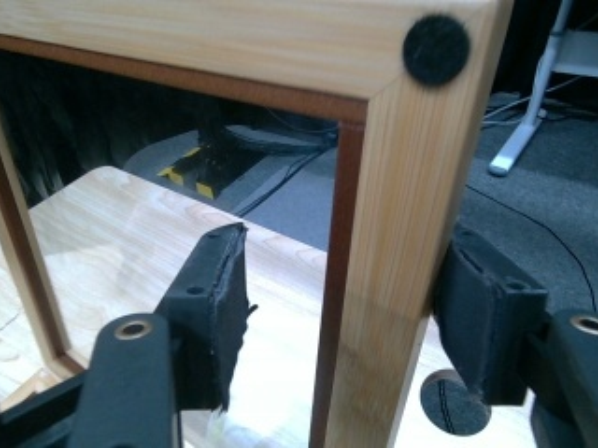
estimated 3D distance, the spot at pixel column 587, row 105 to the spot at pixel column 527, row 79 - 265 millimetres
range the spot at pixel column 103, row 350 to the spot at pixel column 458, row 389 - 306 millimetres
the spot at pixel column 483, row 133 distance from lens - 1679 millimetres
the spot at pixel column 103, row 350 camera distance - 62 millimetres
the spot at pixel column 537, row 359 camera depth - 69 millimetres
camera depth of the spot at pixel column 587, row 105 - 1676 millimetres
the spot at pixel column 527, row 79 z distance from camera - 1794 millimetres
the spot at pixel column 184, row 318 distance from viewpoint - 72 millimetres
